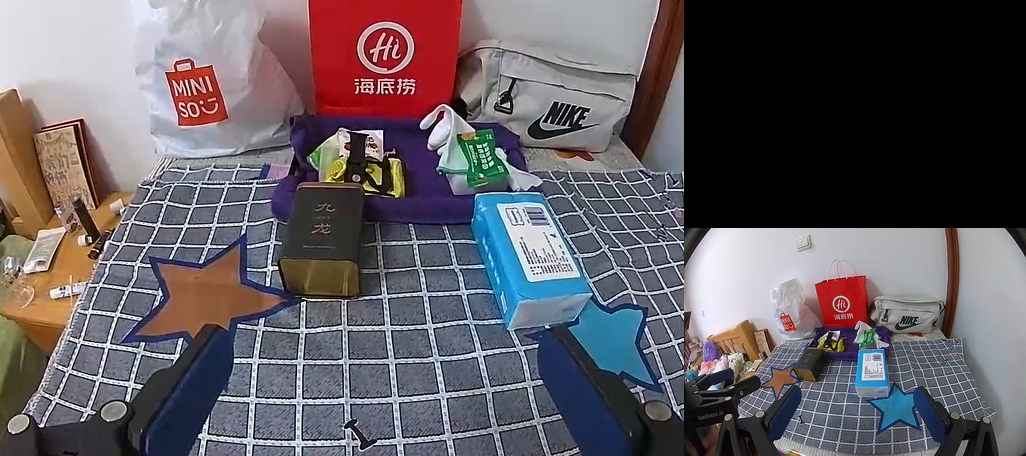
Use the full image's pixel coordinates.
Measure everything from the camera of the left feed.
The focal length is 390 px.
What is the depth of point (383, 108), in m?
0.618
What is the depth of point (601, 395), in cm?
7.4
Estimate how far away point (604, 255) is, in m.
0.452
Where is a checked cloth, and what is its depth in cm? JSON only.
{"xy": [392, 351], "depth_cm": 36.0}
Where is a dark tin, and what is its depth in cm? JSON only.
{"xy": [322, 239], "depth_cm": 37.9}
